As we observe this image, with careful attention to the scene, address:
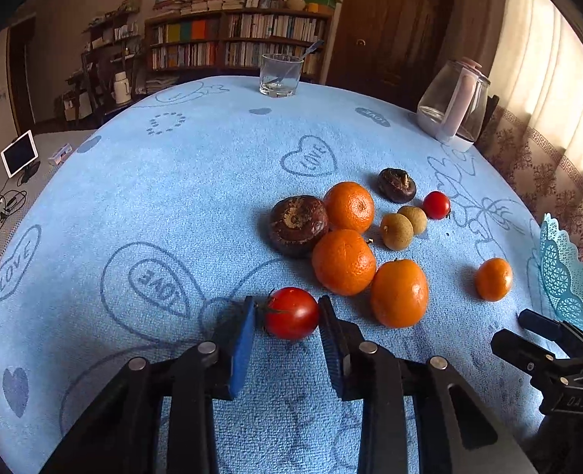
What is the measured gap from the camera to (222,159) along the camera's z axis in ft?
0.694

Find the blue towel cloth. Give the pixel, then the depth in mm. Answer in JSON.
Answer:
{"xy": [135, 203], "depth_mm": 159}

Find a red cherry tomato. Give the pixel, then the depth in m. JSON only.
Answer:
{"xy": [292, 313], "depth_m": 0.105}

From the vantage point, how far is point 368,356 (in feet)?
0.226

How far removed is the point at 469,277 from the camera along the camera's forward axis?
0.168 m

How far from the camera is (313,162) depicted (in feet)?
0.767

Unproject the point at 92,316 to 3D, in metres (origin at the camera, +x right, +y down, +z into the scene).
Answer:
(-0.116, 0.046, 0.096)

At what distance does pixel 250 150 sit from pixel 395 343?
0.213m

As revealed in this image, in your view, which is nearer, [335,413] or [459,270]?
[335,413]

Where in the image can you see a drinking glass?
[281, 75]

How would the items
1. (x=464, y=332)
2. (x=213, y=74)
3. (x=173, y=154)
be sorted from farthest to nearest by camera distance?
(x=213, y=74) > (x=173, y=154) > (x=464, y=332)

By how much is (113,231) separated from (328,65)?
2032mm

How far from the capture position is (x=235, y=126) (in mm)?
258

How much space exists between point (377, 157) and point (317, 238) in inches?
7.08

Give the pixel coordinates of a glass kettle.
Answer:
[454,105]

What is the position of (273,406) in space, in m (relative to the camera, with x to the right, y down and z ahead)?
(-0.008, 0.080, 0.092)

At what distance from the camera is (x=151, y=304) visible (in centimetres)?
11.3

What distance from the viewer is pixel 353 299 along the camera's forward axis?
14.1 centimetres

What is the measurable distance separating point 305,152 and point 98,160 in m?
0.228

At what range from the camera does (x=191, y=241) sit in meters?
0.148
